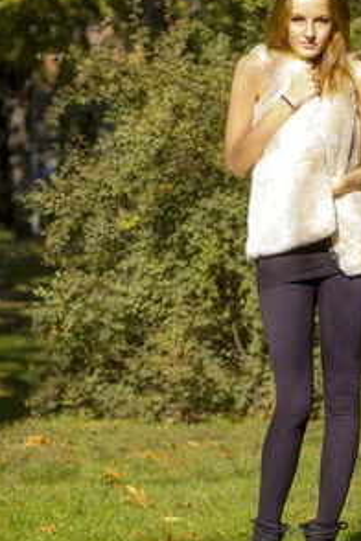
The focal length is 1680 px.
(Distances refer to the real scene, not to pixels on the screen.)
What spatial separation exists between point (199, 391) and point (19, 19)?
14.5 meters

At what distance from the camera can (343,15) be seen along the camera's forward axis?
555 cm

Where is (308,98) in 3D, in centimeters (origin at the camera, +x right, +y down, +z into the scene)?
(42, -56, 550)

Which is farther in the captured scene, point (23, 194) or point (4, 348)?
point (4, 348)

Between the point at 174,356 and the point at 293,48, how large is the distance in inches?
226

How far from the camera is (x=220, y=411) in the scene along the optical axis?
11.6 metres

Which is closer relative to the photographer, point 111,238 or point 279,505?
point 279,505

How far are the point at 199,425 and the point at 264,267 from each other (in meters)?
5.69

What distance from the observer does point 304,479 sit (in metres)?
8.64

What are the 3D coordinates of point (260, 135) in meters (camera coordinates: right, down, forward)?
(0.26, -0.45, 5.52)

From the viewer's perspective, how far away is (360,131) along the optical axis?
5.65m

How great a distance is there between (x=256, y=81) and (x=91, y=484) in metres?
3.29

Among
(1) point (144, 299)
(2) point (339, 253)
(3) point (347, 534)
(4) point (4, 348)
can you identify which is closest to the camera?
(2) point (339, 253)

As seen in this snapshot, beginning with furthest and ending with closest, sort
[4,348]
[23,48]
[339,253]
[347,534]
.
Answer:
[23,48]
[4,348]
[347,534]
[339,253]

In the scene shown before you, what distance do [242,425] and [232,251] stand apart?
3.84 feet

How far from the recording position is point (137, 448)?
991 centimetres

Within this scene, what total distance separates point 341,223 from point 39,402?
635 cm

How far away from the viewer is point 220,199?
36.7 feet

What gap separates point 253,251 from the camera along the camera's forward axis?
18.0 ft

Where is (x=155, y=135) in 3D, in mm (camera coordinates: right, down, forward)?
(-166, -901, 11178)

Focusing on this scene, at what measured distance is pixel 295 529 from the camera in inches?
276

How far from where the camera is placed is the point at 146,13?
1787cm

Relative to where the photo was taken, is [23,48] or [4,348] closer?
[4,348]
